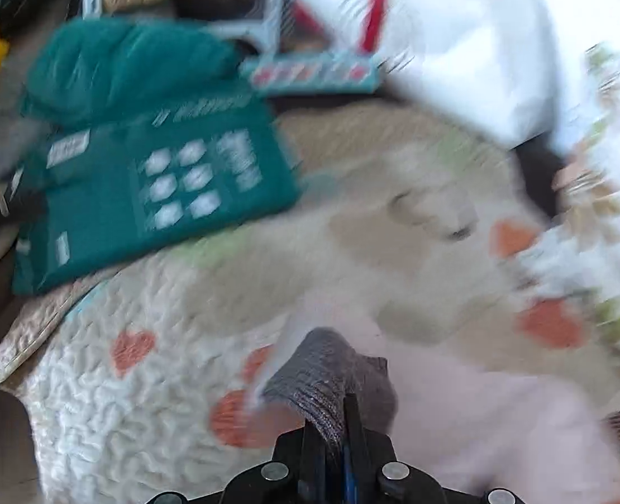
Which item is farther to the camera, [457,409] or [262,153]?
[262,153]

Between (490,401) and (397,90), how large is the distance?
1.577 ft

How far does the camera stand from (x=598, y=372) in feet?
0.84

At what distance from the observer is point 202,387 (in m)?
0.23

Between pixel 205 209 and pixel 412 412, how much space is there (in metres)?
0.27

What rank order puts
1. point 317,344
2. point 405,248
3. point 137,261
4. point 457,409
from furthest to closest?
1. point 405,248
2. point 137,261
3. point 457,409
4. point 317,344

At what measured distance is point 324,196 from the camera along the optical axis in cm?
41.6

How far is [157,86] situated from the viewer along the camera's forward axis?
40.2cm

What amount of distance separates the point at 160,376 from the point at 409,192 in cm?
36.8

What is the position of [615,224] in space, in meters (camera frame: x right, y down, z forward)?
(0.361, -0.054, 0.291)

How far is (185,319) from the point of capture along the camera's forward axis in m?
0.27

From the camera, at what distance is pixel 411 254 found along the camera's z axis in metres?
0.36

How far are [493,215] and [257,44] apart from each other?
0.58 meters

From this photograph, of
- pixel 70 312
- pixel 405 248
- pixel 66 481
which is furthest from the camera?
pixel 405 248

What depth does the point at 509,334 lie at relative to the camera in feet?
0.96

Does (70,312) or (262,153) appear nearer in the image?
(70,312)

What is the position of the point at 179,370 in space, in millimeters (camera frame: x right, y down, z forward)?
(-102, 87, 240)

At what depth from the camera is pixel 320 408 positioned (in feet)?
0.33

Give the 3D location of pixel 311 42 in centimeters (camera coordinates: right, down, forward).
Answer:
(-0.3, -48.8, 68.9)

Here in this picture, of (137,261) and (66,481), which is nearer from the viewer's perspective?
(66,481)

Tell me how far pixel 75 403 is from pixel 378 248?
32.4 cm

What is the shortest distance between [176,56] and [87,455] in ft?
1.57

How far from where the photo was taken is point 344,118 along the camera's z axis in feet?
1.56
